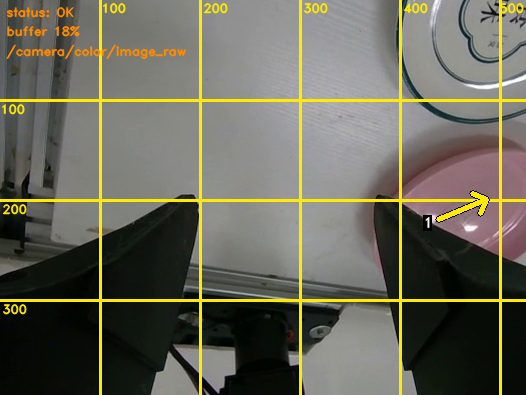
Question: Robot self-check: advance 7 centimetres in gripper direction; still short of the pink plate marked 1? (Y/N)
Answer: Y.

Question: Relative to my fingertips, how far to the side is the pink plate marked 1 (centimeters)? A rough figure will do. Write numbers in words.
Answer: Right by twenty centimetres.

